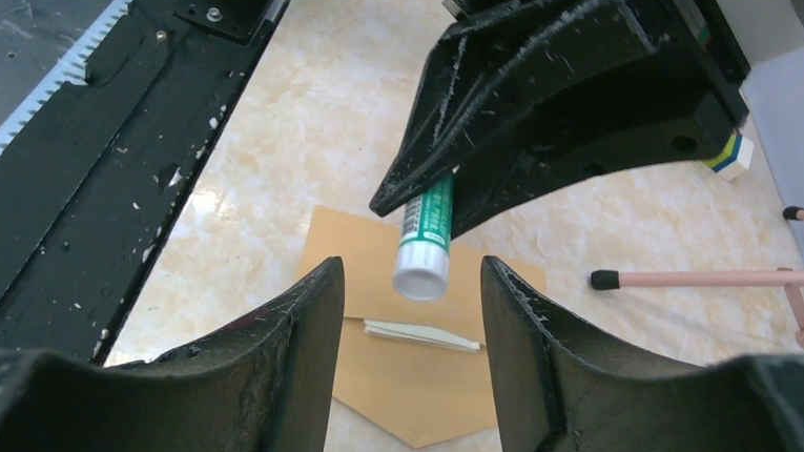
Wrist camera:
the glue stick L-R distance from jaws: right: 0.3 centimeters
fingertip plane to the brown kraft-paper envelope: 3.6 centimeters
